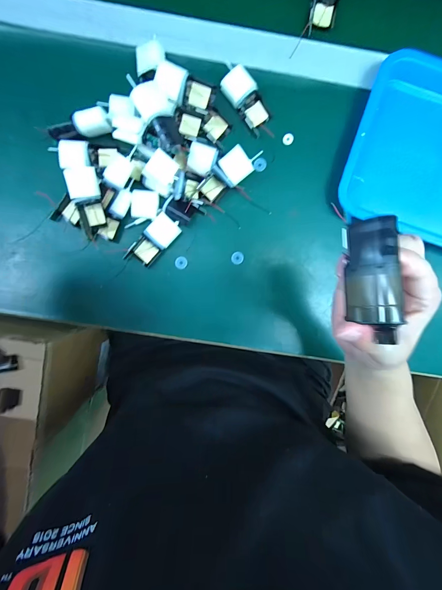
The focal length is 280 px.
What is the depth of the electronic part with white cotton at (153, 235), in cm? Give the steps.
Endpoints: (164, 212), (125, 257)
Physical size ≈ 8.5 cm
Size in the image = √((164 - 125)² + (257 - 212)²) = 60 px
Distance from the camera = focal length · physical size / size in the image = 280 · 8.5 / 60 = 39.7 cm
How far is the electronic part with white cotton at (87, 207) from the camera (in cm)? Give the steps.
Endpoints: (72, 168), (92, 239)
Physical size ≈ 9.6 cm
Size in the image = √((92 - 72)² + (239 - 168)²) = 74 px
Distance from the camera = focal length · physical size / size in the image = 280 · 9.6 / 74 = 36.3 cm
